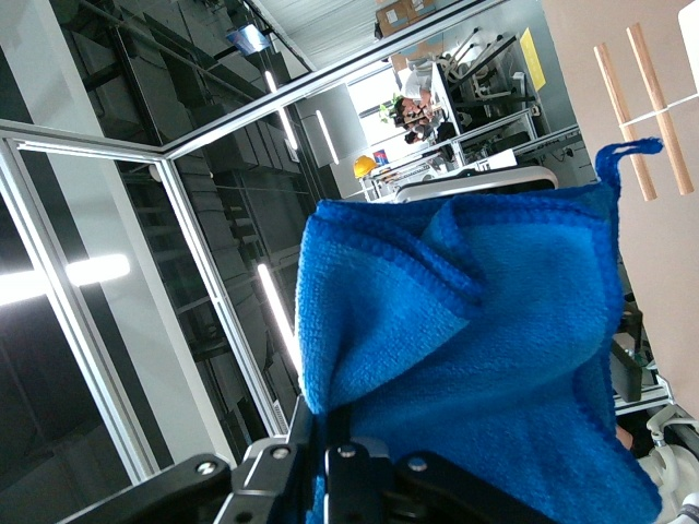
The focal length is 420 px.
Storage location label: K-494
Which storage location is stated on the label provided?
The stated storage location is K-494.
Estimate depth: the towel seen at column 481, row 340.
approximately 154 millimetres
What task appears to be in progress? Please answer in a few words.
Gripping and lifting a cloth
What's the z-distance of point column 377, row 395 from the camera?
approximately 152 millimetres
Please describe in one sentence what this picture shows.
A black gripper holds a blue cloth in a workshop-like room with metal framing, strip lights and people at work desks in the background.
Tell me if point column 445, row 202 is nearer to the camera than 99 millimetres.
no
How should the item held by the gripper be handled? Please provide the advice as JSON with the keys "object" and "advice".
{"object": "blue cloth", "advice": "Keep a firm grip on the fabric, move it slowly, and prevent the loose corners from catching on nearby equipment."}
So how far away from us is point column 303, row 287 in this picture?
approximately 139 millimetres
